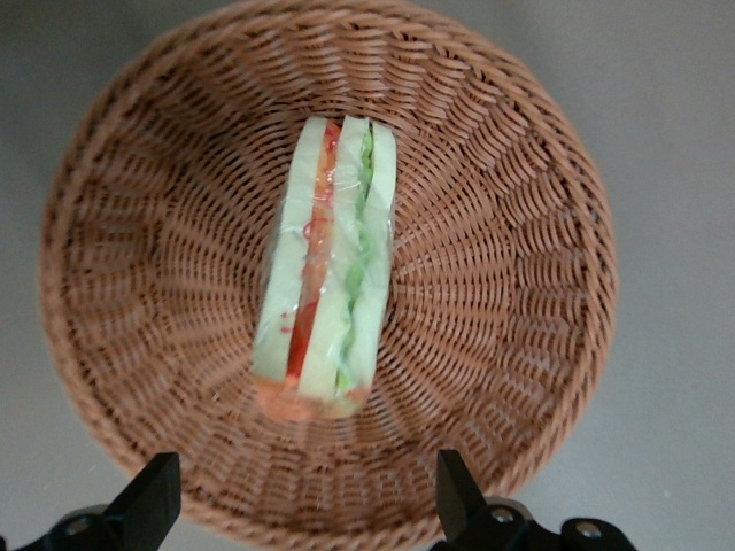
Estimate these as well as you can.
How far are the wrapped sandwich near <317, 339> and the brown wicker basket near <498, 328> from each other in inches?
I get 5.3 in.
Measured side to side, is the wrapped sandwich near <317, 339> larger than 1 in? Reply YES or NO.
YES
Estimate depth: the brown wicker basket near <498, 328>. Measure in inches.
Estimated at 10.7 in.
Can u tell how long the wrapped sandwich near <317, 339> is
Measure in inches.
I'd put the wrapped sandwich near <317, 339> at 5.7 in.
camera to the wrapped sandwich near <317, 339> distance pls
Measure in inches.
That's 7.2 in.
